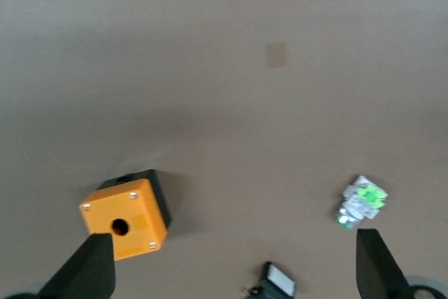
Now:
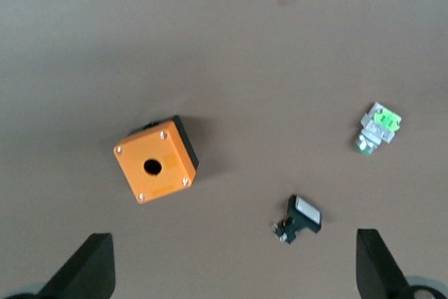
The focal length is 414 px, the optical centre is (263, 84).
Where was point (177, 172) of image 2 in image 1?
[145, 235]
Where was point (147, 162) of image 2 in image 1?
[115, 221]
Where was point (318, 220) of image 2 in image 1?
[291, 292]
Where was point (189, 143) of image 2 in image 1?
[163, 199]
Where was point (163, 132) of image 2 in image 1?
[134, 192]
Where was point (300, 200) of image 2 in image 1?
[274, 269]
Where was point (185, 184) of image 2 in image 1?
[152, 247]
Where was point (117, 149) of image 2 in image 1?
[85, 205]
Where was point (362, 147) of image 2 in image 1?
[342, 221]
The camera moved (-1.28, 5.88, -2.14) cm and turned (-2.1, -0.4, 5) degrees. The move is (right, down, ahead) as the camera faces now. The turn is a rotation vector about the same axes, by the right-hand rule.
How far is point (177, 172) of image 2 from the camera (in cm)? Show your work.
Same point in image 1: (145, 235)
Lens distortion: small
Without the rotation = (145, 235) rotated by (2.1, 0.4, -5) degrees = (162, 227)
Shift in y = 227 - 172 = 55 px
Pixels from centre = 227 - 84 = 143 px
Depth = (focal length * move down - pixels from centre * move ahead) / shift = (414 * 5.88 - 143 * (-2.14)) / 55 = (2434.32 - (-306.02)) / 55 = 2740.34 / 55 = 49.8 cm
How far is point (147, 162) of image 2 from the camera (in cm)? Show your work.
Same point in image 1: (115, 221)
Lens distortion: small
Without the rotation = (115, 221) rotated by (2.1, 0.4, -5) degrees = (132, 216)
Shift in y = 216 - 162 = 54 px
Pixels from centre = 216 - 84 = 132 px
Depth = (focal length * move down - pixels from centre * move ahead) / shift = (414 * 5.88 - 132 * (-2.14)) / 54 = (2434.32 - (-282.48)) / 54 = 2716.8 / 54 = 50.3 cm
